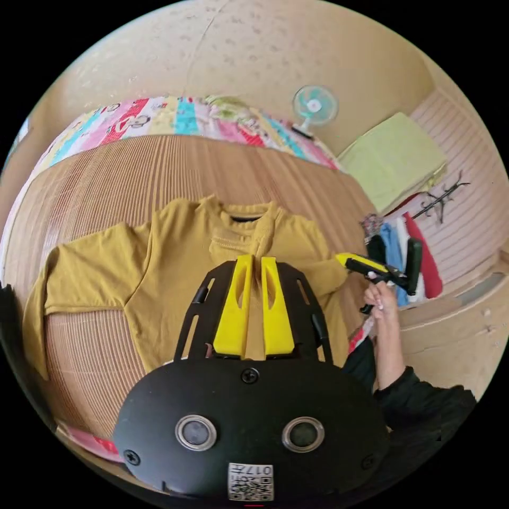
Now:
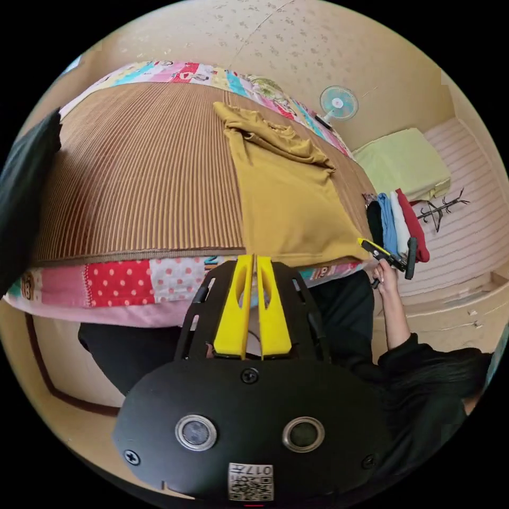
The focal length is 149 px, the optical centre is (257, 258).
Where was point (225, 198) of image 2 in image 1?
hidden
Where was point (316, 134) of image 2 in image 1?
[295, 156]
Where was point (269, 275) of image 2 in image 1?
moved
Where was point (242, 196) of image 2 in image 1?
hidden
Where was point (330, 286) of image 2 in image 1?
hidden
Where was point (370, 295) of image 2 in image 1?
[372, 369]
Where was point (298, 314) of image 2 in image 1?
on the gripper
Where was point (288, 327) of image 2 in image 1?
on the gripper
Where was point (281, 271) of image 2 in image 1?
on the gripper
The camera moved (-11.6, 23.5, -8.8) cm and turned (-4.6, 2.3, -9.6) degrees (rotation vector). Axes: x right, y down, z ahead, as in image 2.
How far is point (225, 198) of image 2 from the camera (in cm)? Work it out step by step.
In image 1: hidden, so can't triangulate
Depth ≈ 24.5 cm
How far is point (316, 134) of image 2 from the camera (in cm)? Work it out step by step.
In image 1: (295, 156)
Lens distortion: too large to triangulate
Depth ≈ 67.4 cm
